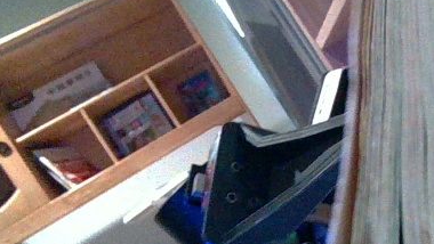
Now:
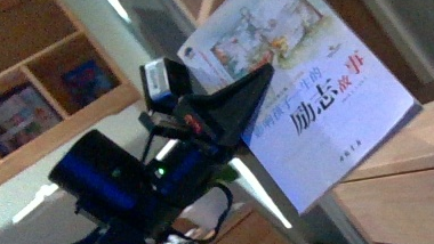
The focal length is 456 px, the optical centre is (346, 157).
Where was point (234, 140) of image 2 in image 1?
moved
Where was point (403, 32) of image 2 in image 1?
out of view
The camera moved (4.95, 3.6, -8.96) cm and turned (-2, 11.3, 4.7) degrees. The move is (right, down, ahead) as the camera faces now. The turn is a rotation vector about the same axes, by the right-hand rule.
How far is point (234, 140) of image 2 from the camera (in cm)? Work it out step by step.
In image 1: it moved, so can't triangulate
Estimated depth ~ 37.4 cm
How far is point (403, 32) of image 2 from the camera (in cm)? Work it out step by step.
In image 1: out of view, so can't triangulate
Estimated depth ~ 98.3 cm
